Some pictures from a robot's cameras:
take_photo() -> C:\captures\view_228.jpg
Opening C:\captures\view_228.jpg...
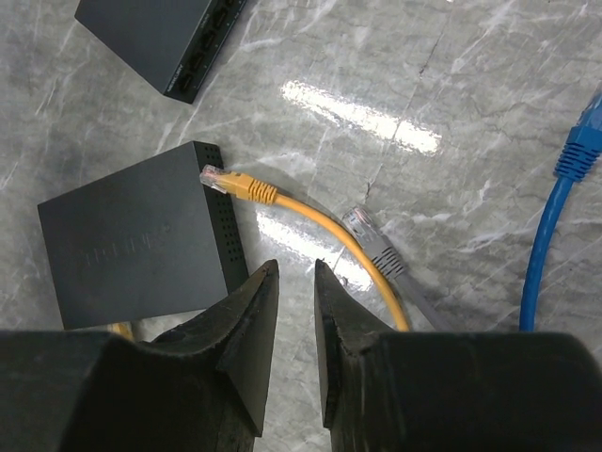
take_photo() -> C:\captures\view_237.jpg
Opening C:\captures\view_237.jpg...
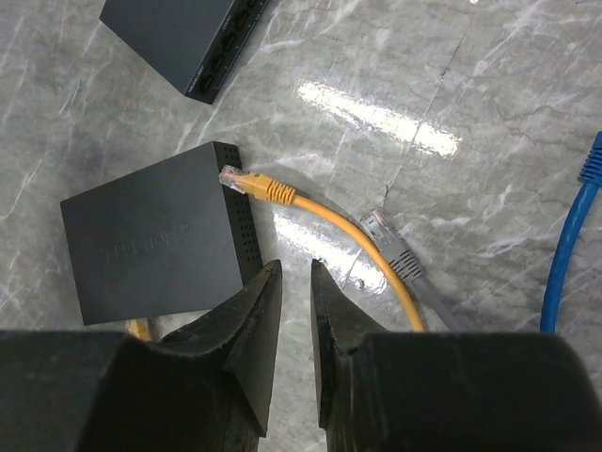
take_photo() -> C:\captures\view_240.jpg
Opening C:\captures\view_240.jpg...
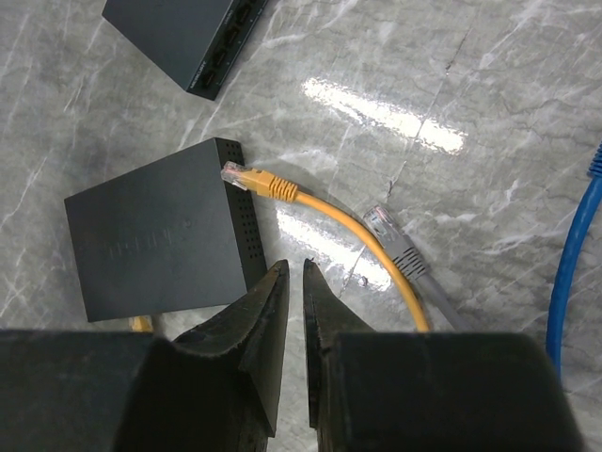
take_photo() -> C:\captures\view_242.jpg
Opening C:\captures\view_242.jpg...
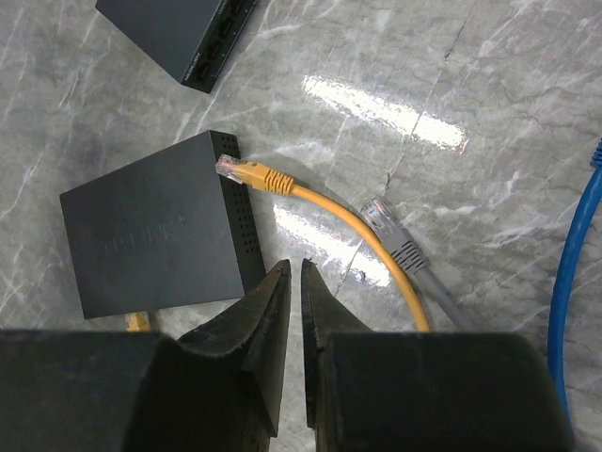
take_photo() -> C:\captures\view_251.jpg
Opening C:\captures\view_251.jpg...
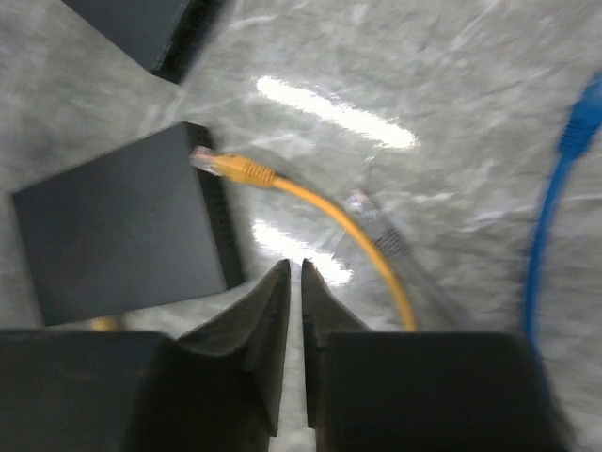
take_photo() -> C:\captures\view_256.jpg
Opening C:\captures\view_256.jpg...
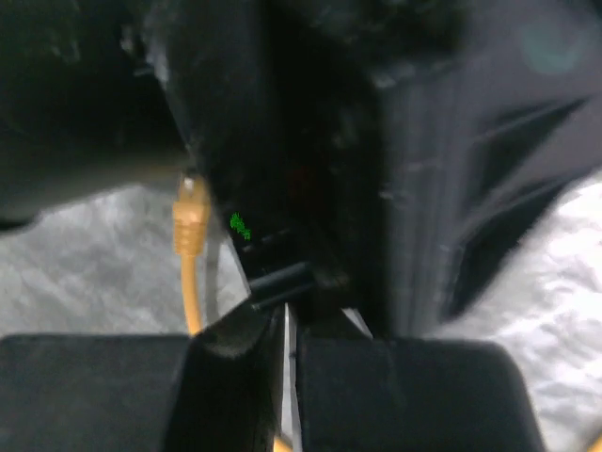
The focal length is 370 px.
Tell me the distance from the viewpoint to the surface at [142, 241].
17.7 cm
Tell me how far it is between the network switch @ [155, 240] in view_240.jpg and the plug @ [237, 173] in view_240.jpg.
8.2 cm
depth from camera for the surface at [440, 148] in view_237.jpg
18.9 cm
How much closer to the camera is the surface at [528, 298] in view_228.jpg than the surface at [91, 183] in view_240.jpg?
14.1 cm
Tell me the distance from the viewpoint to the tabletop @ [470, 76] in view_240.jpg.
17.8 cm
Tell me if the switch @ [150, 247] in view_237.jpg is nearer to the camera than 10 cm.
no
